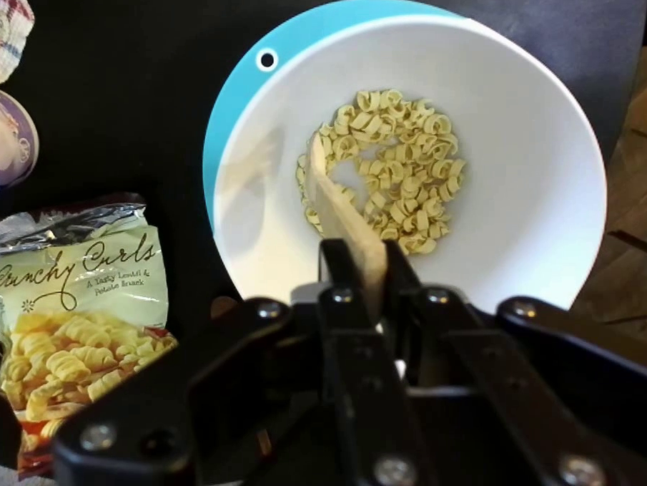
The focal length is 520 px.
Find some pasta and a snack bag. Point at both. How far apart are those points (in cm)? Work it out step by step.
Pasta: at (413, 173), depth ≈ 52.2 cm
Snack bag: at (61, 266), depth ≈ 51.7 cm
Difference across the image ≈ 36.1 cm
Depth difference = 52.2 - 51.7 = 0.5 cm
Straight-line distance = sqrt(difference across the image^2 + depth difference^2) = sqrt(36.1^2 + 0.5^2) = 36.1 cm
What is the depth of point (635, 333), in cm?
140.2
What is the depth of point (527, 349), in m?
0.115
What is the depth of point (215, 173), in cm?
38.5
